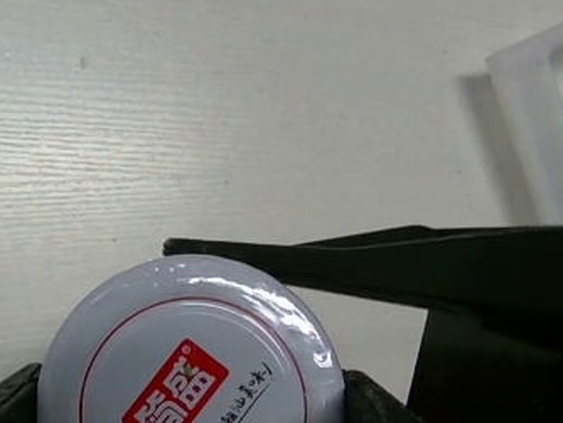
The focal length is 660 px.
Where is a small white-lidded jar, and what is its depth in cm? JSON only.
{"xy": [189, 385], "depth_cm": 12.5}
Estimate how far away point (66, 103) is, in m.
0.311
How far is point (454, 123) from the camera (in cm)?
38.1
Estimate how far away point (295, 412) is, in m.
0.127
